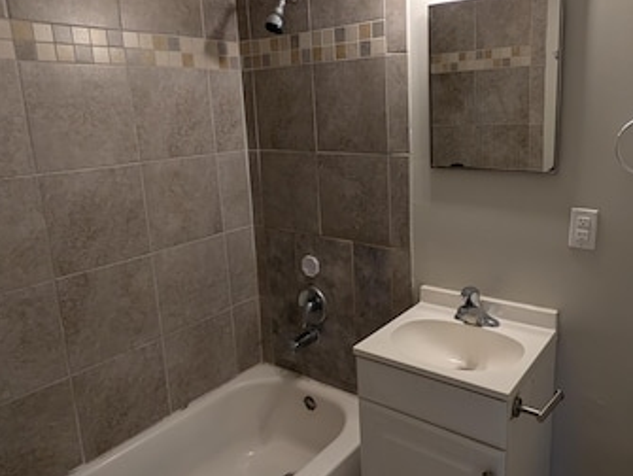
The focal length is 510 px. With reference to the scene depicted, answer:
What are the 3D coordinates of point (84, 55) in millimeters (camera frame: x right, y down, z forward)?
(-736, -594, 1708)

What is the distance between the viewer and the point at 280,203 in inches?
86.4

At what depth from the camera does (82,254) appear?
179cm

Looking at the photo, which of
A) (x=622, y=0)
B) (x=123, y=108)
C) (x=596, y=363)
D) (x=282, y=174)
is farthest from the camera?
(x=282, y=174)

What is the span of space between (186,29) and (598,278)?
169 centimetres

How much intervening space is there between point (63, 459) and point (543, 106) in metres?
1.92

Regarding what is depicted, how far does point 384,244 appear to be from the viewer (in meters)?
1.89

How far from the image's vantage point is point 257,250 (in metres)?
2.36

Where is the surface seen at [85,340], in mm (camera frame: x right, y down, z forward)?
(-767, 342, 1849)

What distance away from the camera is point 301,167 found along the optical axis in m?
2.06

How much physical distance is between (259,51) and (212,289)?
1002 mm

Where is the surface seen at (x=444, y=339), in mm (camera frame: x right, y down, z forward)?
(439, 334, 1687)

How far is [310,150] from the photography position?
2008mm

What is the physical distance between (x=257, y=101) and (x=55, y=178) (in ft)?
2.70

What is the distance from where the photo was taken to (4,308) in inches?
65.2

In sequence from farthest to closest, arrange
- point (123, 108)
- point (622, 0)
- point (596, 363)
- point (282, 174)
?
point (282, 174)
point (123, 108)
point (596, 363)
point (622, 0)

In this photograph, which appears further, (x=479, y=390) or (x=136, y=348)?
(x=136, y=348)

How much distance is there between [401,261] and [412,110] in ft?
1.80

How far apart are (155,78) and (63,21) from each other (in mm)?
332

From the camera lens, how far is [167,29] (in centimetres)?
190

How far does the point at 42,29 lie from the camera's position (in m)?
1.61

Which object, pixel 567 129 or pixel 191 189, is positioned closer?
pixel 567 129

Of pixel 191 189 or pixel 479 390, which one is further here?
pixel 191 189
